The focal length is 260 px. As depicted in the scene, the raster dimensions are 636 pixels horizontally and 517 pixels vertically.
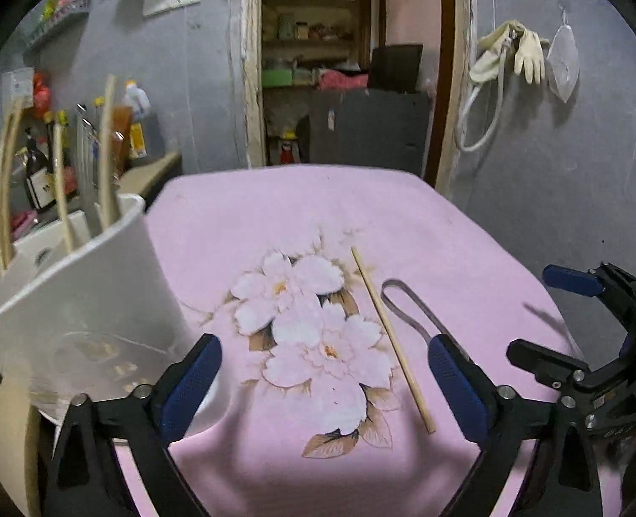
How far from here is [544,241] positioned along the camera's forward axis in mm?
583

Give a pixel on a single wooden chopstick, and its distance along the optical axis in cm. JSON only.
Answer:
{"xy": [391, 335], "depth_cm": 18.4}

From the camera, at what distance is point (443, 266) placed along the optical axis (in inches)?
9.60

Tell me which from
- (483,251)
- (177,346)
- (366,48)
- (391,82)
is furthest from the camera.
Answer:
(366,48)

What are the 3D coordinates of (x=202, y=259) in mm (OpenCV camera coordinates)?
(-119, 0, 248)

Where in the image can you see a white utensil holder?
(80, 300)

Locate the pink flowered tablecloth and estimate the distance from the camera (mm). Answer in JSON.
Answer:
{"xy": [279, 216], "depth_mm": 310}

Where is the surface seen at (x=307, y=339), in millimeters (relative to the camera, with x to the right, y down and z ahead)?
(-8, 57, 178)

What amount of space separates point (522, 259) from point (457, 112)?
1.850 feet

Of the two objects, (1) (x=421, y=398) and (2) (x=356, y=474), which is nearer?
(2) (x=356, y=474)

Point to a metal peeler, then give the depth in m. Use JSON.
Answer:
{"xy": [410, 309], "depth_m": 0.203}

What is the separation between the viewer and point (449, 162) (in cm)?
85.1

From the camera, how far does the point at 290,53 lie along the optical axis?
4.717ft

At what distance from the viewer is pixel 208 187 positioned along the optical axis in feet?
1.23

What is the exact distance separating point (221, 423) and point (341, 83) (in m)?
1.84

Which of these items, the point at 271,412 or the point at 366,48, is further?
the point at 366,48

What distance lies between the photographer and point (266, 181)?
38.7 centimetres

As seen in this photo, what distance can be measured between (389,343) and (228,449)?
13.3 cm

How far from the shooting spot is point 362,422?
0.13 m

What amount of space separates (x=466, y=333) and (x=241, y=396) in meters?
0.17

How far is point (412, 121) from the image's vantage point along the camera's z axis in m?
1.09
